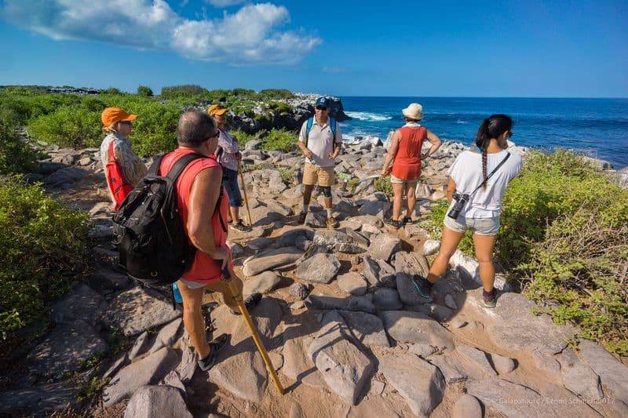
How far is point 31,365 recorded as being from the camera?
103 inches

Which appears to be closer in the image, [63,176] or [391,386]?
[391,386]

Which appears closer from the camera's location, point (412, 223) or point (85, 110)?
point (412, 223)

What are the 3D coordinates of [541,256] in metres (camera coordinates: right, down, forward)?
(2.83, 0.60, 3.60)

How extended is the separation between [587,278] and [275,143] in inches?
411

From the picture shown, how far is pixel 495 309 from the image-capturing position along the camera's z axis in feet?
11.3

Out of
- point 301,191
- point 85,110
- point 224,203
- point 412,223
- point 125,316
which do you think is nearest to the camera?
point 224,203

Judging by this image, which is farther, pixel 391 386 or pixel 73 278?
pixel 73 278

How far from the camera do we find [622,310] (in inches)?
117

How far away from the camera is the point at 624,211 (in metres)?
3.70

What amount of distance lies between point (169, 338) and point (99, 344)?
632 mm

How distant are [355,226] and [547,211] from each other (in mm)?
2831

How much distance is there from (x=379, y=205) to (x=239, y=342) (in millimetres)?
4093

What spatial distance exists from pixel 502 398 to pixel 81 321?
413 centimetres

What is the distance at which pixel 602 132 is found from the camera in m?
30.6

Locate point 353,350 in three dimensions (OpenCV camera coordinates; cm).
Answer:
(39, 140, 285)

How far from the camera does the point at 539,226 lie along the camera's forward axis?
4.00 m

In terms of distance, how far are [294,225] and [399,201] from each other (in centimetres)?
201

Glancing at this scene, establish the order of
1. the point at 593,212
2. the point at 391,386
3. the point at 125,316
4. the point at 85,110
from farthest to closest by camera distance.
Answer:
the point at 85,110, the point at 593,212, the point at 125,316, the point at 391,386

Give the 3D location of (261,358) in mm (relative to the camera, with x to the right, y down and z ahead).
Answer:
(-528, 1486, 2881)

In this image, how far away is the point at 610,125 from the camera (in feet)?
120

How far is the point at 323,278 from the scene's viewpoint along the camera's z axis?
391 centimetres

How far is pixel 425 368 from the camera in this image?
9.09ft
